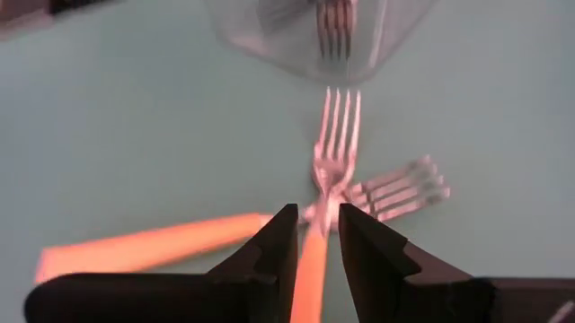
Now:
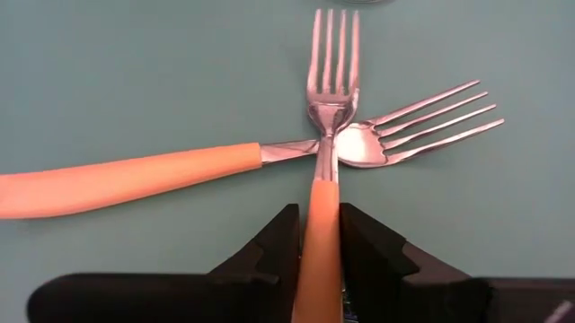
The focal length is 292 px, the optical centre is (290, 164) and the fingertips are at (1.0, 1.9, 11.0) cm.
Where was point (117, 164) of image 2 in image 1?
[142, 236]
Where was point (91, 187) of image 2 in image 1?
[121, 256]
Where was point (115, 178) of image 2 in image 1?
[141, 248]
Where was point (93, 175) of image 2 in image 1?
[123, 246]
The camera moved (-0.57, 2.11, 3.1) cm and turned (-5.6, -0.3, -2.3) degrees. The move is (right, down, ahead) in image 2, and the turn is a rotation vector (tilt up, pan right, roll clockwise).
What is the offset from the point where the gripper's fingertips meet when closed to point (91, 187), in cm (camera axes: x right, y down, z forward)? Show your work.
Same point in image 1: (121, 256)
Lens distortion: small
With the camera's turn undone = (121, 256) rotated by (5.6, 0.3, 2.3) degrees = (124, 219)
Parallax in x = 124 - 91 = 33 px
Pixels from centre = 124 - 290 = -166 px
Depth = (focal length * move right - pixels from centre * move ahead) / parallax = (292 * (-0.57) - (-166) * 3.1) / 33 = (-166.44 - (-514.6)) / 33 = 348.16 / 33 = 10.6 cm
Right of the camera = (x - centre x) * depth / focal length = (91 - 290) * 10.6 / 292 = -7.2 cm
Down from the camera = (y - centre y) * depth / focal length = (187 - 164) * 10.6 / 292 = 0.8 cm
From the fingertips = (right, down, depth) - fingertips = (-7.2, 0.8, 10.6) - (1.0, 1.9, 11.0) = (-8.2, -1.1, -0.4) cm
Is that point where the fingertips would close? no
